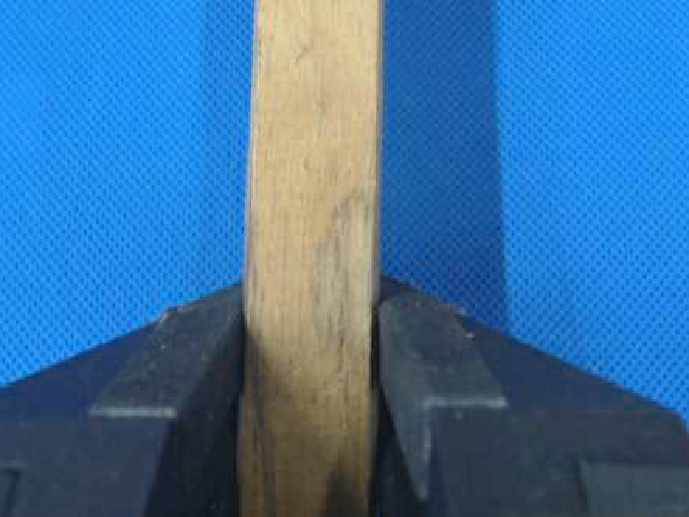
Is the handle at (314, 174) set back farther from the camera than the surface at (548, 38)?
no
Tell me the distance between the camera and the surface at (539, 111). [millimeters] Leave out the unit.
165
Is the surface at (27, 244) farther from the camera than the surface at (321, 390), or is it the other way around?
surface at (27, 244)
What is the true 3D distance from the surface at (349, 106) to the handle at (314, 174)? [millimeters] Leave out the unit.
10
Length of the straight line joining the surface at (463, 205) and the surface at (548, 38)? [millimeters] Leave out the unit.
32
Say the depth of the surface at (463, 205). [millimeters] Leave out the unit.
162
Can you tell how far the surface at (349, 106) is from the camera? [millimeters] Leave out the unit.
129
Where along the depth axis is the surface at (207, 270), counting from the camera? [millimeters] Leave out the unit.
158
